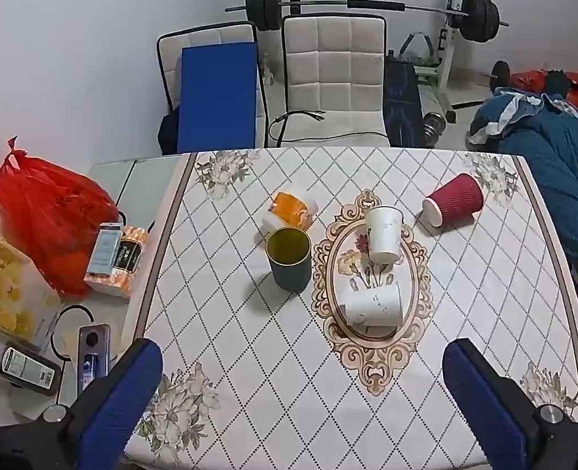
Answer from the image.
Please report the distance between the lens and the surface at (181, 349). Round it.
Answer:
55 cm
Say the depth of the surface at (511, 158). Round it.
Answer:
75 cm
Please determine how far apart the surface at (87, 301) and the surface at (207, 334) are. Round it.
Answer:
29 cm
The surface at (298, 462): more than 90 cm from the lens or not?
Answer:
No
